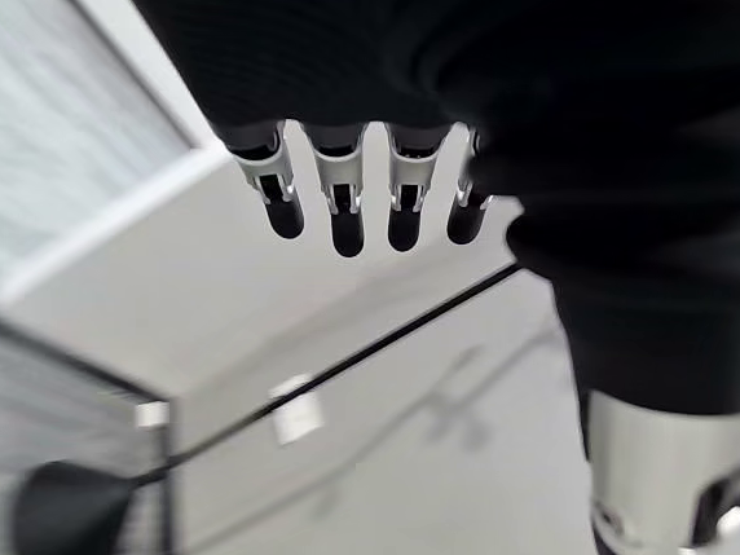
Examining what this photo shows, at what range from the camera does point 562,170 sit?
0.198 ft

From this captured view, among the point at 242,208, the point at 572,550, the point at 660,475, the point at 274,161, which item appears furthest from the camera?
the point at 242,208

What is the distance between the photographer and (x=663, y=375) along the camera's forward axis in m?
0.07

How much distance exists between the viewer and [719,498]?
0.301 ft

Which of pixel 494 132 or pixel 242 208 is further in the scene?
pixel 242 208

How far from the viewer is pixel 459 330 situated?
0.93 metres

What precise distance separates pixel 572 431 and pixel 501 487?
0.16 m

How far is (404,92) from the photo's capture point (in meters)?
0.07

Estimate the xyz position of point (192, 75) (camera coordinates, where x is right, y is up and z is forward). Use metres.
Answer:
(-0.034, 0.038, 0.078)

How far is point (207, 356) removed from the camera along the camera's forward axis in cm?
115.4

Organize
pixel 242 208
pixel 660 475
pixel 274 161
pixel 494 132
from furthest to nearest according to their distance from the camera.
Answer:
1. pixel 242 208
2. pixel 274 161
3. pixel 660 475
4. pixel 494 132

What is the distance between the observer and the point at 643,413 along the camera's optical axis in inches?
3.38

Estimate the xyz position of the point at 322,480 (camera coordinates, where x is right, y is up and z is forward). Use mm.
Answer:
(-105, -452, 876)

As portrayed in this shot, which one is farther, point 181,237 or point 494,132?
point 181,237

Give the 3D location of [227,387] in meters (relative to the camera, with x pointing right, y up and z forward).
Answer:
(-0.414, -0.319, 1.152)

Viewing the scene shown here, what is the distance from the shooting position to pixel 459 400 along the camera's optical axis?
33.11 inches

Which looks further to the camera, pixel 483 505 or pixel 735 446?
pixel 483 505

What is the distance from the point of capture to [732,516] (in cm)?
9.8

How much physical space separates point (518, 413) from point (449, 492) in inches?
7.90

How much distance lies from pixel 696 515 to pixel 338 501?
0.86 m

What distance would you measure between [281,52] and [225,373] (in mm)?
1234

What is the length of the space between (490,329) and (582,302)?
2.845 feet

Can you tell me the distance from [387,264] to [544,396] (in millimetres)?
510
